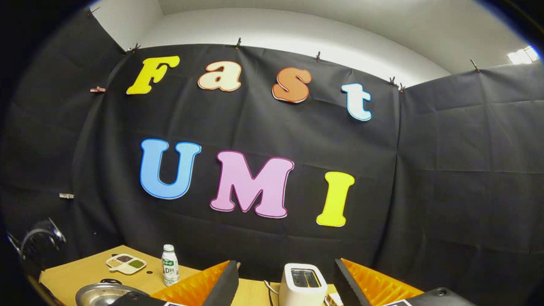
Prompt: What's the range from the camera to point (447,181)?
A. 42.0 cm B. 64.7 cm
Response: B

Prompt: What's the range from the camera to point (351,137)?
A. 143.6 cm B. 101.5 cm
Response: B

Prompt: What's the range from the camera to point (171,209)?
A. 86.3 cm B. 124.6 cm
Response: A

